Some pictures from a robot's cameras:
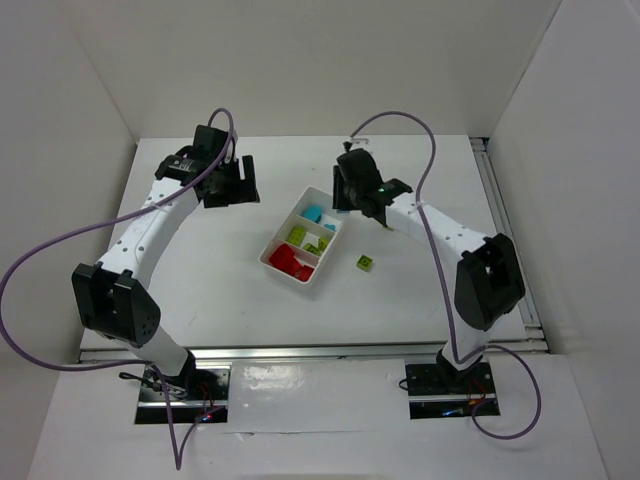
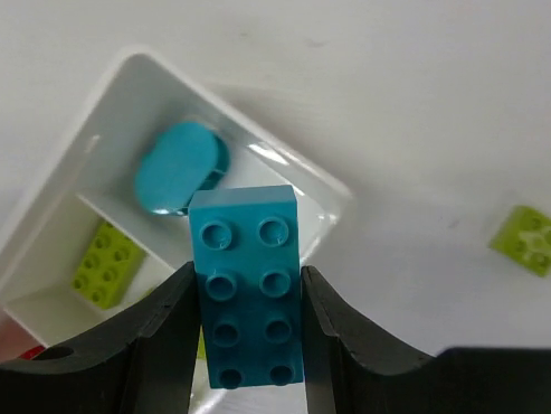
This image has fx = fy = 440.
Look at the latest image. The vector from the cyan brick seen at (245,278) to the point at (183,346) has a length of 0.028 m.
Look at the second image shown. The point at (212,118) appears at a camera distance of 0.256 m.
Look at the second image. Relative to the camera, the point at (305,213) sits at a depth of 0.296 m.
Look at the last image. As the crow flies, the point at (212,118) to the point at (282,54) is 0.078 m.
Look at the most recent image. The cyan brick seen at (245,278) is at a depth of 0.130 m.
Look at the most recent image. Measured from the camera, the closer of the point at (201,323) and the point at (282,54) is the point at (201,323).
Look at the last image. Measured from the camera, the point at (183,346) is 0.110 m away.
